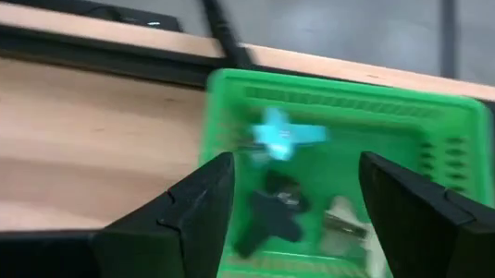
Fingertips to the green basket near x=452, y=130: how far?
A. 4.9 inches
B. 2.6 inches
A.
